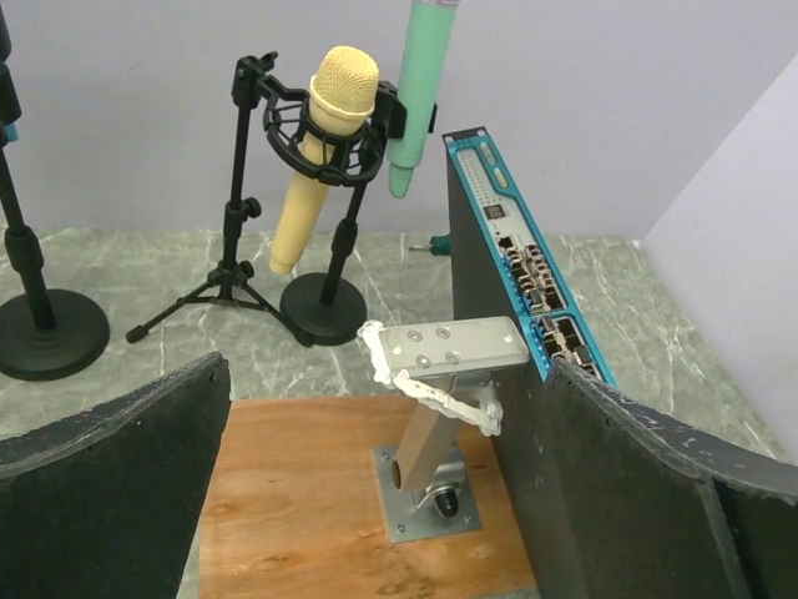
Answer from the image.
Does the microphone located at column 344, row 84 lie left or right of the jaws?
left
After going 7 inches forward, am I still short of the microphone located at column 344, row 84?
Yes.
